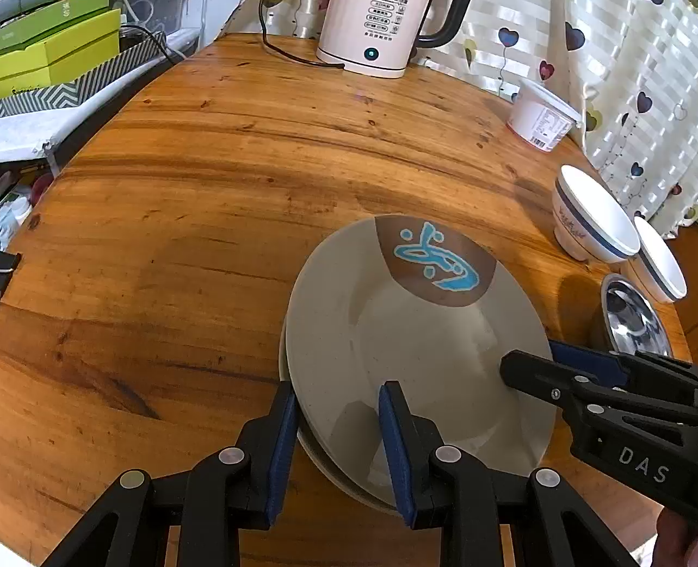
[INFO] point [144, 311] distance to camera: 15.6 cm
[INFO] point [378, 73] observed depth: 42.7 cm
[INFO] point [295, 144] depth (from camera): 27.0 cm
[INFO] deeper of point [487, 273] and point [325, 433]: Point [487, 273]
